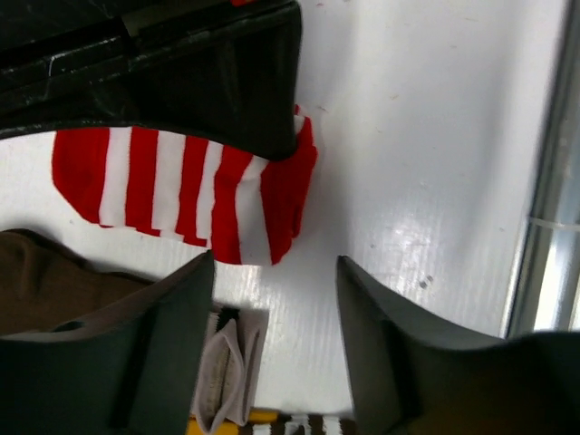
1. Pixel (136, 119) and pixel (256, 164): which of them is farther from the lens?
A: pixel (256, 164)
B: pixel (136, 119)
A: pixel (256, 164)
2. For this image, determine the depth of pixel (43, 269).
A: 30.8 cm
B: 21.6 cm
B: 21.6 cm
3. How much distance separates the camera from pixel (483, 217)?
A: 27.9 cm
B: 18.9 cm
C: 12.9 cm
D: 8.7 cm
B: 18.9 cm
4. Check: pixel (362, 90) nearer than 46 cm to camera?
A: Yes
B: No
A: Yes
5. What's the range from the camera to pixel (432, 388)?
A: 5.4 cm
B: 16.3 cm
C: 9.4 cm
A: 5.4 cm
